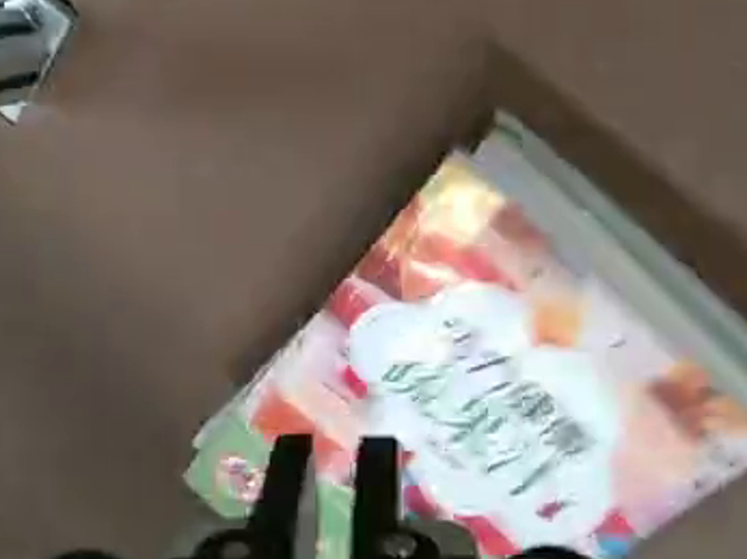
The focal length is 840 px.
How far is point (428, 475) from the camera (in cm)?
38.7
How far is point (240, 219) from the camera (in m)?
0.449
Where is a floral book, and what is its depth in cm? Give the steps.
Pixel: (568, 402)
Edges: (333, 292), (622, 554)
Span in the image = sqrt((622 - 333)**2 + (554 - 292)**2) = 390 px
Real span ~ 17.2 cm
Depth = focal length * real span / span in the image = 840 * 17.2 / 390 = 37.0 cm
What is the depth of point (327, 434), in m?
0.403
